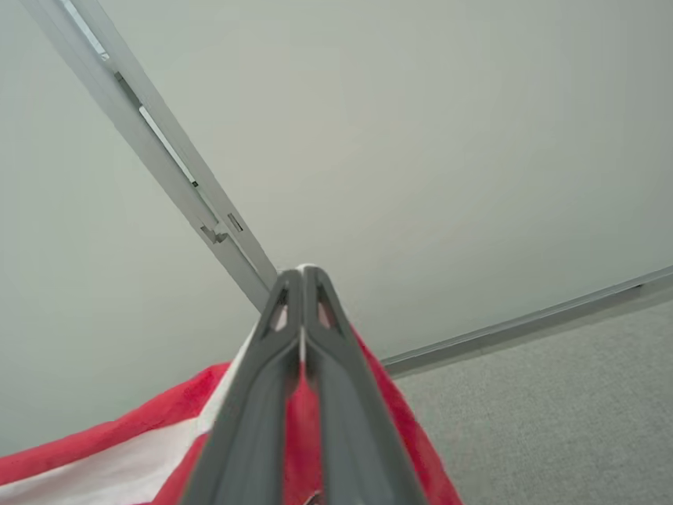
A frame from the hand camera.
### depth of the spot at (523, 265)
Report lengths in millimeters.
about 690 millimeters

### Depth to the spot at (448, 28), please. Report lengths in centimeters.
about 49.0 centimeters

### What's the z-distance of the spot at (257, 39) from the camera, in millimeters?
about 472 millimeters

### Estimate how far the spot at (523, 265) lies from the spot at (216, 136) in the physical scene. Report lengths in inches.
about 21.3 inches

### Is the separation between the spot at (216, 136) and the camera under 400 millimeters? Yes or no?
no

